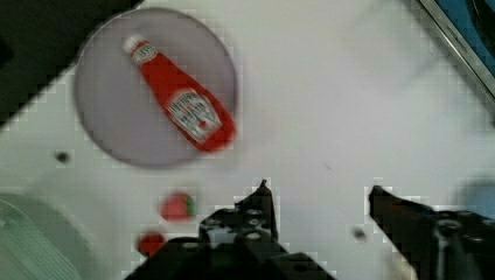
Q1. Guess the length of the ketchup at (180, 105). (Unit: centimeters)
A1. 21.3 cm

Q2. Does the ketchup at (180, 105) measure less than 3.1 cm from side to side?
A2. nope

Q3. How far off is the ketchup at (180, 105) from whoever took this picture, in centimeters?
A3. 51.9 cm

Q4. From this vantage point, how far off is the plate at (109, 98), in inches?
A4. 21.0 in

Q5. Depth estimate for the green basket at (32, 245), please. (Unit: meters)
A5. 0.549 m

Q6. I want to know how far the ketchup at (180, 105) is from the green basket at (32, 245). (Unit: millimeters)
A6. 315 mm

